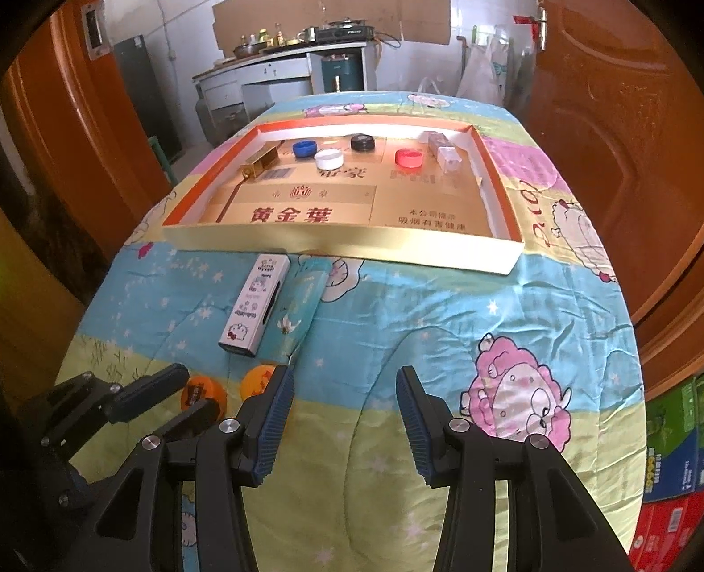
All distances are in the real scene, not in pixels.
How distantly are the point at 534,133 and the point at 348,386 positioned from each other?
41.96 inches

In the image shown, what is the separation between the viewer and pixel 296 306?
16.9cm

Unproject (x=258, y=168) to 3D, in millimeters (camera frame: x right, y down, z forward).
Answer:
(-106, -135, 284)

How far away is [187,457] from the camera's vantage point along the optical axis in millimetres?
60

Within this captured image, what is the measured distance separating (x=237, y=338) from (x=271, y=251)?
0.08m

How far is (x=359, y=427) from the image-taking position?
0.13 metres

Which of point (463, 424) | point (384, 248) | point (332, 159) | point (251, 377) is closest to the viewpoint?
point (463, 424)

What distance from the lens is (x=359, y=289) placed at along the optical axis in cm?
18.4

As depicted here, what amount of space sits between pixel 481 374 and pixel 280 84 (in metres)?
2.20

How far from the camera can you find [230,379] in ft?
0.51

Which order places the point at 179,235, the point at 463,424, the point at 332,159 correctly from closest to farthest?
the point at 463,424 → the point at 179,235 → the point at 332,159

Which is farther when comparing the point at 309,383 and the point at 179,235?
the point at 179,235

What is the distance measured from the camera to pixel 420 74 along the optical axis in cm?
148.6

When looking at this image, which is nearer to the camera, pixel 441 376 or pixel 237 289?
pixel 441 376

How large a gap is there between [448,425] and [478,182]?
0.825ft

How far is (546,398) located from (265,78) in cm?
194.2

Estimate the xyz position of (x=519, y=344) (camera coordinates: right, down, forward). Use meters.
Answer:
(0.107, 0.036, 0.150)

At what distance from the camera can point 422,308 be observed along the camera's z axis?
0.561 ft

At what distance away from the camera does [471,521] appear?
0.128ft

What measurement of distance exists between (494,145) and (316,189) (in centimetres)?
27.2

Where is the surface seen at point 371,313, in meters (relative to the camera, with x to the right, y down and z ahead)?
(0.012, 0.017, 0.172)

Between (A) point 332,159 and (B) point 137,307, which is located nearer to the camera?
(B) point 137,307

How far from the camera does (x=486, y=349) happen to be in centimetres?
15.0
